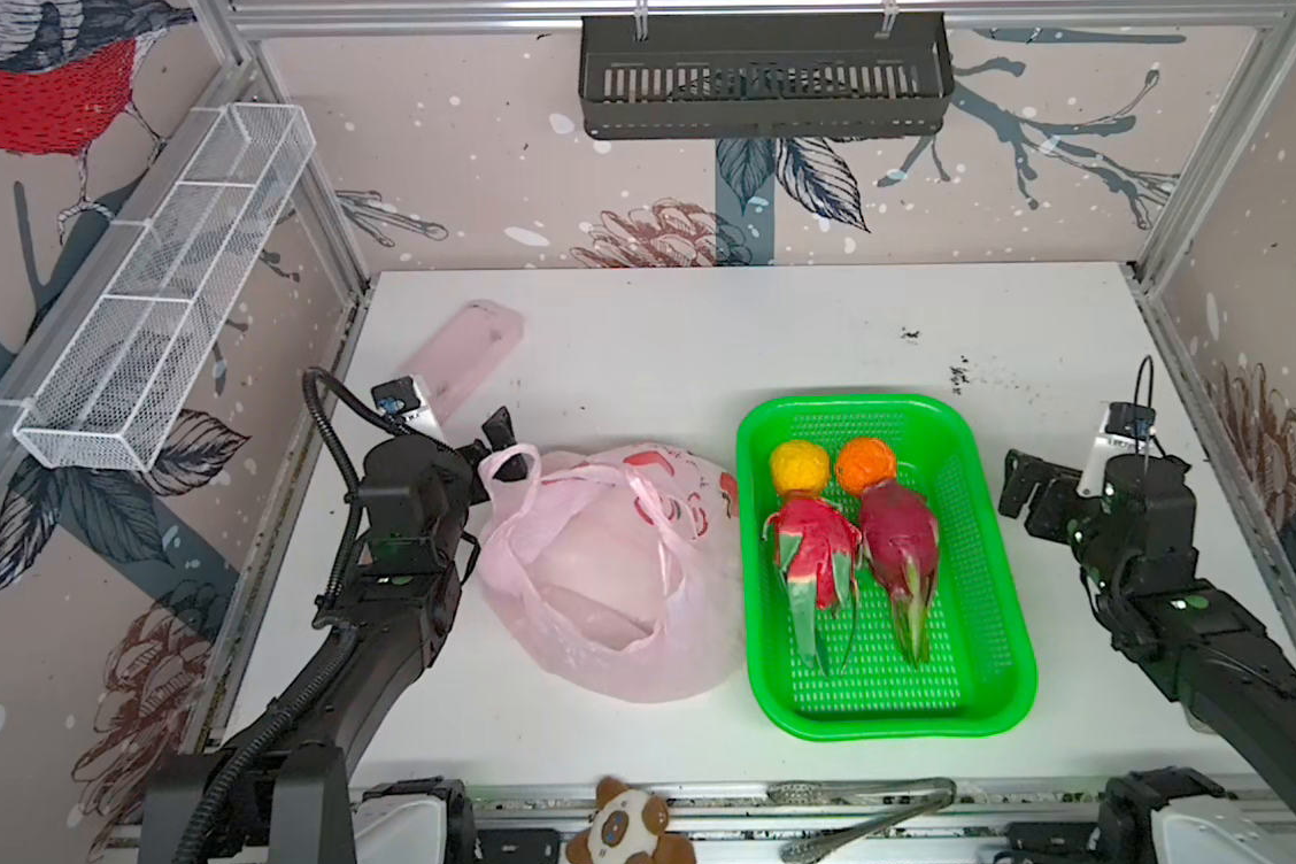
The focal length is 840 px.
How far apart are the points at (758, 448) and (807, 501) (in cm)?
9.5
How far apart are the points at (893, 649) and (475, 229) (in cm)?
81.5
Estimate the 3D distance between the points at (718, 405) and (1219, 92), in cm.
75.9
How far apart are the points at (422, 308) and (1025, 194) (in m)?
0.90
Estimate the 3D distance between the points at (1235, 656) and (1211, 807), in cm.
15.4
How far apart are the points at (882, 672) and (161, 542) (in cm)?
75.4
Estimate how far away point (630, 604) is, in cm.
91.2
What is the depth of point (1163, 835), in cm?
62.9
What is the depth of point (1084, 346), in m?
1.16
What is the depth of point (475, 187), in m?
1.19
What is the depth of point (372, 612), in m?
0.60
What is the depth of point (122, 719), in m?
0.79
